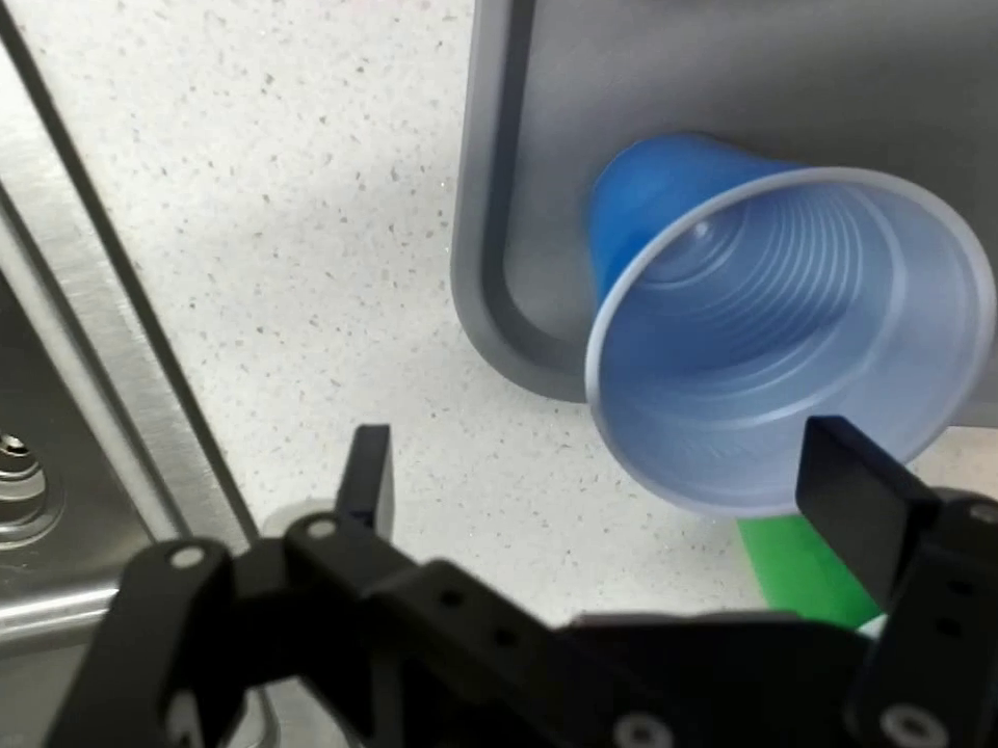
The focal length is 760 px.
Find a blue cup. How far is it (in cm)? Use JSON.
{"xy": [795, 287], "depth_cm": 24.4}
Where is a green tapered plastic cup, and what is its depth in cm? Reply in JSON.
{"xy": [809, 585], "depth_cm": 26.6}
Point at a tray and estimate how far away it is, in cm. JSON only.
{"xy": [943, 91], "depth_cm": 26.3}
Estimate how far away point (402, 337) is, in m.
0.307
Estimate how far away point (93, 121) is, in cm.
26.3
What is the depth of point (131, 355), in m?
0.305
